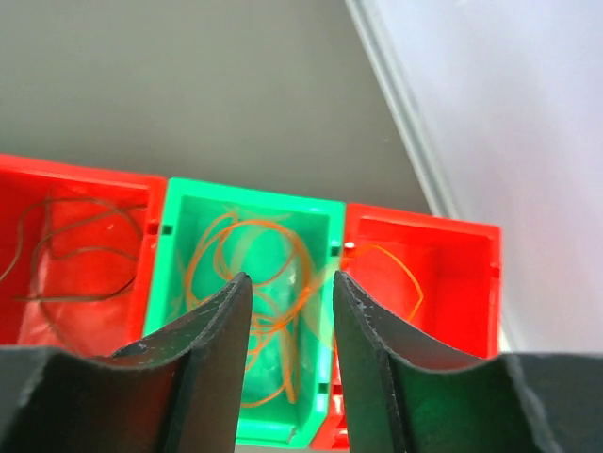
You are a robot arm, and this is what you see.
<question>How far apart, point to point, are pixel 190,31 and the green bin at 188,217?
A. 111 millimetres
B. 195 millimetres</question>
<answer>B. 195 millimetres</answer>
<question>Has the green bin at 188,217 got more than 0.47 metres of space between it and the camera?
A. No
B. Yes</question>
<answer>A. No</answer>
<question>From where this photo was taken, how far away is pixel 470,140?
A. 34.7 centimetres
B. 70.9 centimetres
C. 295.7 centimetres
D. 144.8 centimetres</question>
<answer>A. 34.7 centimetres</answer>
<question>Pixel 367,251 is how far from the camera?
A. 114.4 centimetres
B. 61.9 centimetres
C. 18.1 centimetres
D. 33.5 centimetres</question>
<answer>D. 33.5 centimetres</answer>
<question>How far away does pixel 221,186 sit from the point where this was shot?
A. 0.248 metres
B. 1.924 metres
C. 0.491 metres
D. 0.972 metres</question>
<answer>A. 0.248 metres</answer>
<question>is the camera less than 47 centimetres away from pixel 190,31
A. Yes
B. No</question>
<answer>A. Yes</answer>
